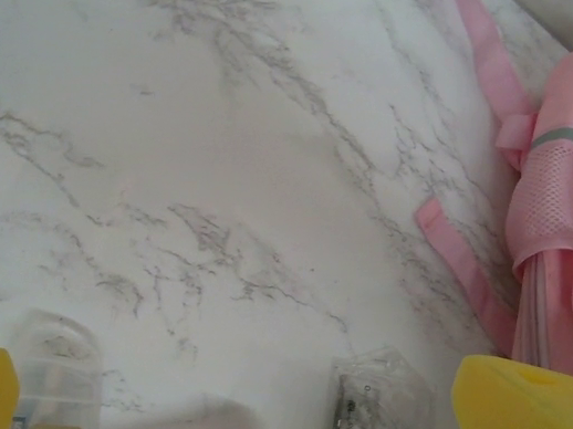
1. If the photo were mistakenly rotated 180 degrees and then flipped left-to-right, which side of centre would the strap at <456, 255> be on, left or right?
right
2. Seen from the camera, would moving leftward make the gripper's sideways miss of the strap at <456, 255> worse?
yes
